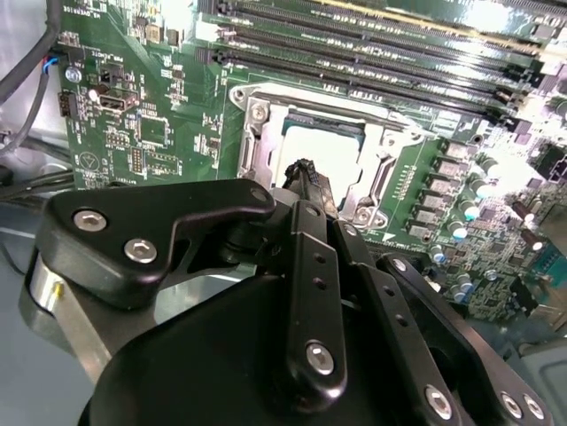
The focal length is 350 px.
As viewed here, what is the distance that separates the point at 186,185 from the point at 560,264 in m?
0.227

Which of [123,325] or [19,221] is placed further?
[19,221]

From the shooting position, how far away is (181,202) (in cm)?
9.2

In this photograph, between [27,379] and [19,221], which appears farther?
[19,221]

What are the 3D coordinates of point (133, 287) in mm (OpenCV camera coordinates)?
(-29, 15, 68)

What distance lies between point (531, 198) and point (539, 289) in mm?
63

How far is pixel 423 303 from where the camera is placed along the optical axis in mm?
105

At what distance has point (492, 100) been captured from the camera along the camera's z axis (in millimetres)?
169

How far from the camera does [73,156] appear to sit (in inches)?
8.34

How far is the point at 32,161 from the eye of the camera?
23.5 centimetres

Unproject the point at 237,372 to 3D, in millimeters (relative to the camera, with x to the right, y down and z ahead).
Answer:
(-8, 29, 62)

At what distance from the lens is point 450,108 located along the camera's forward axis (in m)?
0.172

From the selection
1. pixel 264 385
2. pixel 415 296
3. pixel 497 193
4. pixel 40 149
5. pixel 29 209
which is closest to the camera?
pixel 264 385

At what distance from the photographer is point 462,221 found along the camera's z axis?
208 mm

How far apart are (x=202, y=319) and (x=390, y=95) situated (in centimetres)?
14.8

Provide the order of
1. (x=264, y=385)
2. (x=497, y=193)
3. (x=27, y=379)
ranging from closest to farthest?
(x=264, y=385) < (x=27, y=379) < (x=497, y=193)

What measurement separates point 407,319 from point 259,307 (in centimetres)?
3.6

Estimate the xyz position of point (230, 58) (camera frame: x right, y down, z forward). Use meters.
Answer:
(-0.025, -0.073, 0.169)

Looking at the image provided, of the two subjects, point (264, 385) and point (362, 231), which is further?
point (362, 231)

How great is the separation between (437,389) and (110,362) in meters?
0.060

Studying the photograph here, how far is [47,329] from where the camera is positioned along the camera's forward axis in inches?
3.12

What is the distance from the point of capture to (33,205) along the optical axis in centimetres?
25.3

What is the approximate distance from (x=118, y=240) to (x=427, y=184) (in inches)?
6.74
